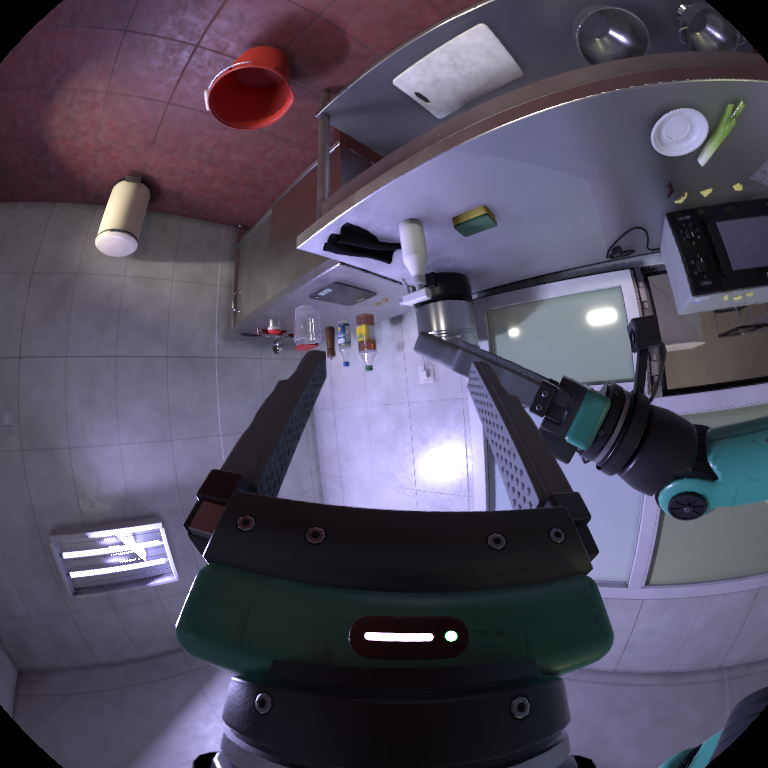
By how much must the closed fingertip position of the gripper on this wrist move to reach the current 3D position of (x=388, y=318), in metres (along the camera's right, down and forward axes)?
(0.015, -0.335, 1.389)

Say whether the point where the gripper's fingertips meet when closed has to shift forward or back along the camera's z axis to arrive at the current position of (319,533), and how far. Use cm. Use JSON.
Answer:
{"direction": "back", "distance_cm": 11.4}

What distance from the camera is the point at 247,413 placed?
1.674 metres

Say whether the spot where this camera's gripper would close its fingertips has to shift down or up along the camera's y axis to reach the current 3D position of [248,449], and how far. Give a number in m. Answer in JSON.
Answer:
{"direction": "down", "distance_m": 0.029}

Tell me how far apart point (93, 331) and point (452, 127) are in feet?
5.685

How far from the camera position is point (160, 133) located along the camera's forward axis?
2.388ft

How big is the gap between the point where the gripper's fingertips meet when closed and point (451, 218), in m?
0.644

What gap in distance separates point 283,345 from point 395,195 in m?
1.528

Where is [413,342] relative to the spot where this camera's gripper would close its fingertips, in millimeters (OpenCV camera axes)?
(136, -194, 1291)

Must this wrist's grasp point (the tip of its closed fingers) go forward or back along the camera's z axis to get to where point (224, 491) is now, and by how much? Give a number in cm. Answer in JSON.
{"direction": "back", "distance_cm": 9.9}

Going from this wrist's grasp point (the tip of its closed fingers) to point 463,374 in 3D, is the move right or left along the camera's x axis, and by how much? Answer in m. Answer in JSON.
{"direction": "right", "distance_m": 0.047}

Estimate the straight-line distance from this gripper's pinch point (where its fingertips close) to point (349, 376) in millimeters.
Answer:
1626

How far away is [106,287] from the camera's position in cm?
105.8

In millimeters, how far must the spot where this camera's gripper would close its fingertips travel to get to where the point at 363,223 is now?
618

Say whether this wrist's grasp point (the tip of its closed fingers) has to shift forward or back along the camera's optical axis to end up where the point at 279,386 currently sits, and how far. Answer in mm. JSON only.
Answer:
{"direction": "back", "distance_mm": 43}

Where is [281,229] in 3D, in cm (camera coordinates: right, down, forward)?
(-47.4, -71.4, 121.4)

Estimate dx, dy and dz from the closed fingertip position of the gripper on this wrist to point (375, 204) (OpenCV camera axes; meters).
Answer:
(-0.027, -0.384, 0.412)

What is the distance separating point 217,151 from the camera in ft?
3.205

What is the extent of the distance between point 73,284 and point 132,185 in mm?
595

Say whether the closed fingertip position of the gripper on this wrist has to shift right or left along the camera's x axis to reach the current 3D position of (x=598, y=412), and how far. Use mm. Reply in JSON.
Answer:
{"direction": "right", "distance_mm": 133}
